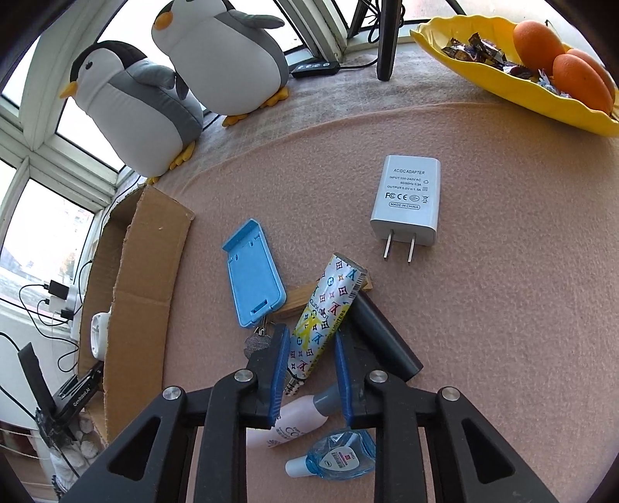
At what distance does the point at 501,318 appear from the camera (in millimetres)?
93

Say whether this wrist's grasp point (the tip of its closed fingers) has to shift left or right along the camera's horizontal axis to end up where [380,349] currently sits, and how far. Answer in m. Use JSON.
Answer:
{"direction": "right", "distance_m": 0.032}

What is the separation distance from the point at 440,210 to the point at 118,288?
237 mm

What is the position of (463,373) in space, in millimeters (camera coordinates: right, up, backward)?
(77, -53, -94)

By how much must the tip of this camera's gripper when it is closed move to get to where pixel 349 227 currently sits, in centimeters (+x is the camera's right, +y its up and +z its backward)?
(2.3, 6.3, -1.8)

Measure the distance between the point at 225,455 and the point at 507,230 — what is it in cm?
16.2

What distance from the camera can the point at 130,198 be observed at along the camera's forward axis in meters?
0.209

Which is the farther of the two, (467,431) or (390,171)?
(390,171)

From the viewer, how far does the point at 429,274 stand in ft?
0.387

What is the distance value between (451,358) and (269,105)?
1.035ft

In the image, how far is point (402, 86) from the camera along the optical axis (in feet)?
0.554

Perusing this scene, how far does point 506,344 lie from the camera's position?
88 mm

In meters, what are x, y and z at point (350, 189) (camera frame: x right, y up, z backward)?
(0.027, 0.055, -0.156)

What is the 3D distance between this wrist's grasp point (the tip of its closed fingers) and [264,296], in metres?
0.037

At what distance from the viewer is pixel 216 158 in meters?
0.257

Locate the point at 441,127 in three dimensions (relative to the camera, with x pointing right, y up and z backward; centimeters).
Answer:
(10.0, 10.8, -13.9)

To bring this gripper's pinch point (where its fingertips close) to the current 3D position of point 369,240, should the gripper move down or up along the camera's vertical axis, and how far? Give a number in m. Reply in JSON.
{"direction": "up", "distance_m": 0.054}

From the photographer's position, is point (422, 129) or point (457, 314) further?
point (422, 129)

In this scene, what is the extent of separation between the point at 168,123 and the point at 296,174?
0.245m

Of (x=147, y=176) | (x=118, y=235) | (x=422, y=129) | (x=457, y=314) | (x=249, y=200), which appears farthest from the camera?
(x=147, y=176)

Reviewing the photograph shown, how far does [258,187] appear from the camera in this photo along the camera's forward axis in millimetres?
198

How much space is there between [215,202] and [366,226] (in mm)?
156

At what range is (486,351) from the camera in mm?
92

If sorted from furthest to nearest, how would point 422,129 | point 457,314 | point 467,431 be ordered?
point 422,129
point 457,314
point 467,431

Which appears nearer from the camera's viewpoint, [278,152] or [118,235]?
[278,152]

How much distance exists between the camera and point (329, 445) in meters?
0.097

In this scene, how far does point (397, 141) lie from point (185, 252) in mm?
217
